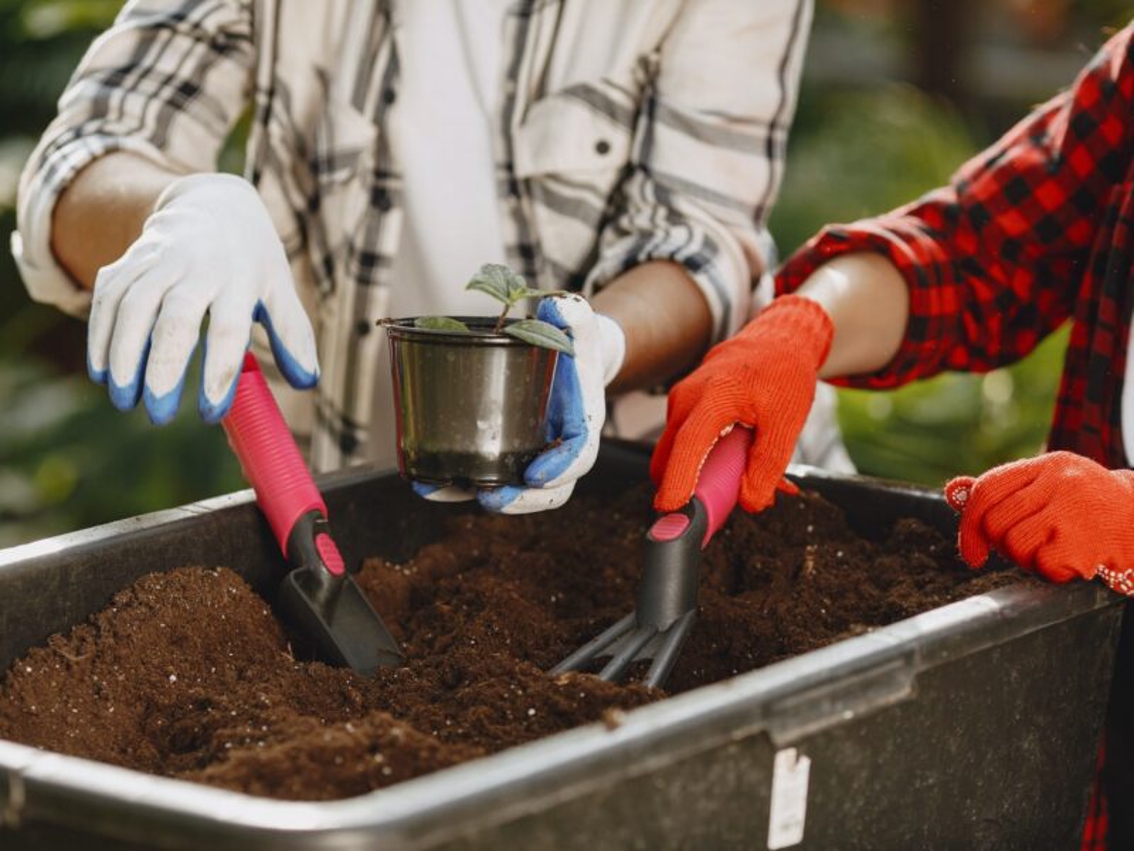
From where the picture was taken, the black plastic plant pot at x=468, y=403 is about one hundred twenty-nine centimetres away.
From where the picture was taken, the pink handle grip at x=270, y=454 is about one hundred thirty-nine centimetres away.
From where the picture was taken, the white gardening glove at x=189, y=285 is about one hundred thirty centimetres away.
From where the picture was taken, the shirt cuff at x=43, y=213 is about one hundred sixty-two centimetres away.
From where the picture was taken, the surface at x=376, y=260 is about one hundred seventy-one centimetres away.
